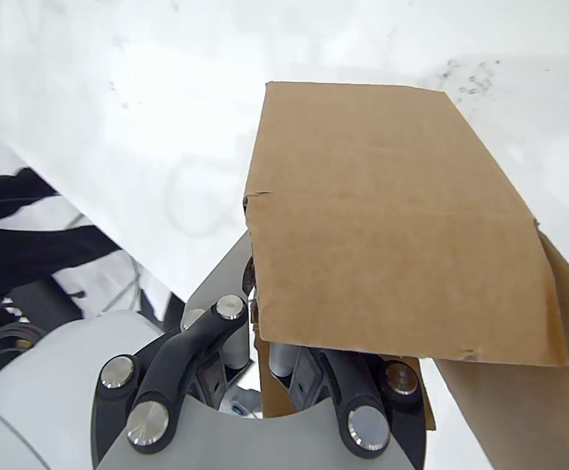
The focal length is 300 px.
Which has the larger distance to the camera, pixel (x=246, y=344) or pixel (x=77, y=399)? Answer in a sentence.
Of the pair pixel (x=246, y=344) and pixel (x=77, y=399), the one farther out is pixel (x=77, y=399).
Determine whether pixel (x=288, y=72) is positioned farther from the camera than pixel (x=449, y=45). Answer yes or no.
Yes
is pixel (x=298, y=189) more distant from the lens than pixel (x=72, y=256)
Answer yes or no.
No
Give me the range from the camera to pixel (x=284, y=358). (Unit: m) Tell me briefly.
The scene depth at pixel (x=284, y=358) is 0.092 m.
